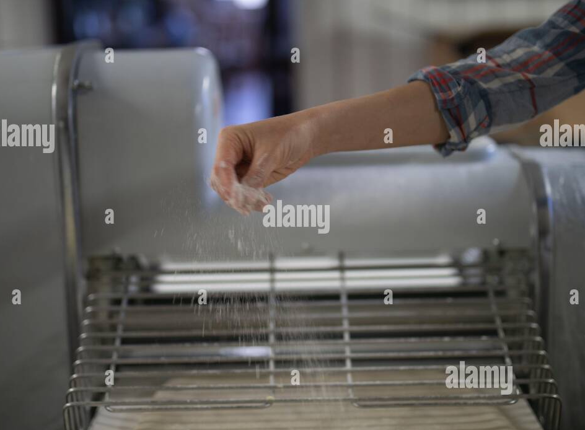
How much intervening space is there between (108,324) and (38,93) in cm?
33

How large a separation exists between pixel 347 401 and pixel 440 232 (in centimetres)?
28

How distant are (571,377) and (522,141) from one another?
1.80 metres

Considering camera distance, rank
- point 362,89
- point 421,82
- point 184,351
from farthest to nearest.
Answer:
point 362,89 > point 184,351 > point 421,82

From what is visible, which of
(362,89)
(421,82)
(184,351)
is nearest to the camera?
(421,82)

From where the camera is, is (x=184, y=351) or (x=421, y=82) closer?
(x=421, y=82)

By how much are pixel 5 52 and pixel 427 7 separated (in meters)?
2.81

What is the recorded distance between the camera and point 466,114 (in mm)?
821

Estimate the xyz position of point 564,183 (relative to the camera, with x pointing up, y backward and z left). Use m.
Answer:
(0.04, -1.01, -0.37)

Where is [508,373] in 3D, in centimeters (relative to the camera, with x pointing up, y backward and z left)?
(-20, -93, -28)

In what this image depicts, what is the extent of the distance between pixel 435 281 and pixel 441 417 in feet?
0.73

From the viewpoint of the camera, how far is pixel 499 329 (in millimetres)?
962

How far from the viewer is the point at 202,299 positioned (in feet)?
3.29

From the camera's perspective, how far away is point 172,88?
1.02m

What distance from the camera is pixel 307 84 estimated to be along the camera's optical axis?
3602 mm

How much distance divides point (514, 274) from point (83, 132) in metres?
0.62

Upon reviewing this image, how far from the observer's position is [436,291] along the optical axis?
3.42ft

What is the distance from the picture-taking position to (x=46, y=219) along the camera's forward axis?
977 mm

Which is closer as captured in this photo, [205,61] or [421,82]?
[421,82]

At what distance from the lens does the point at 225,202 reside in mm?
803

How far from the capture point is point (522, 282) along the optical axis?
1.01 metres

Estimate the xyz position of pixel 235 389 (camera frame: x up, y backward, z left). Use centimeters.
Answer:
(-22, -91, 7)

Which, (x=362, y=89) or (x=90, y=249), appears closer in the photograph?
(x=90, y=249)
